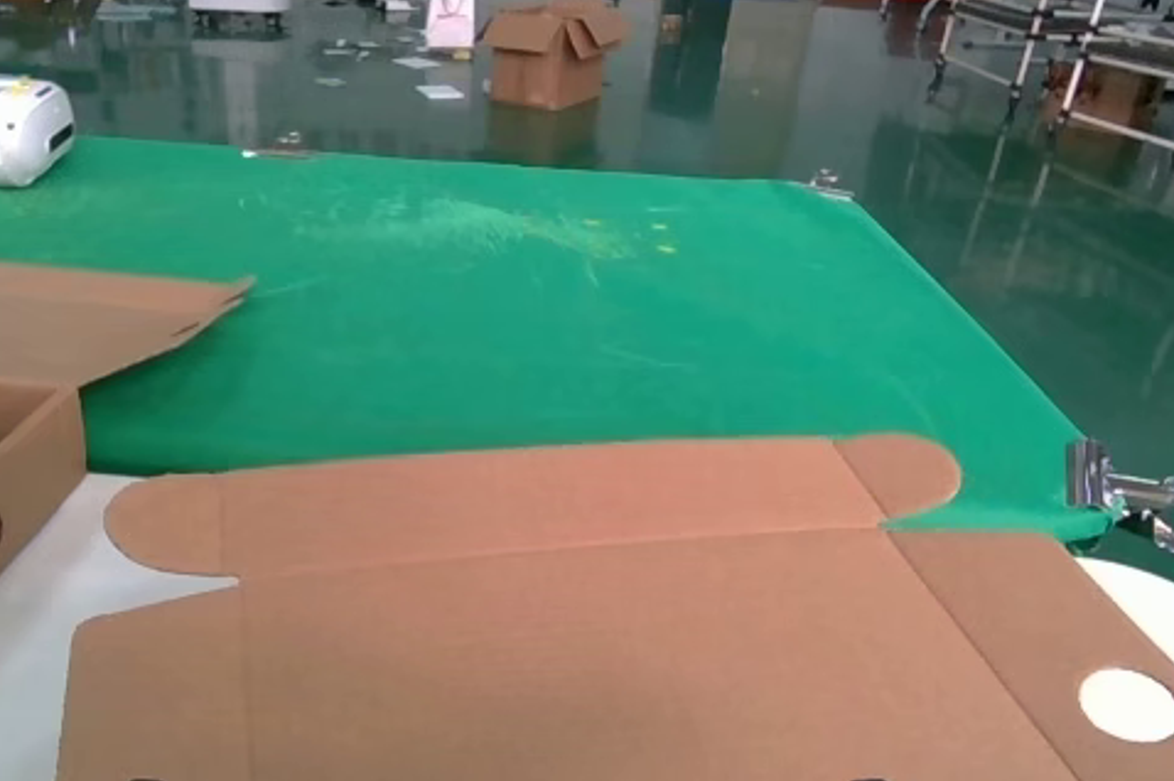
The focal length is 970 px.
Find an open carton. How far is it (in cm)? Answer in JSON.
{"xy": [548, 52], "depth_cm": 359.8}
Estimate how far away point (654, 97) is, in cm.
415.0
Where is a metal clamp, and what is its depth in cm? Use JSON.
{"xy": [1133, 485], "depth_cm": 50.2}
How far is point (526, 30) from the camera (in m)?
3.603
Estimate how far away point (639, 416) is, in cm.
55.0
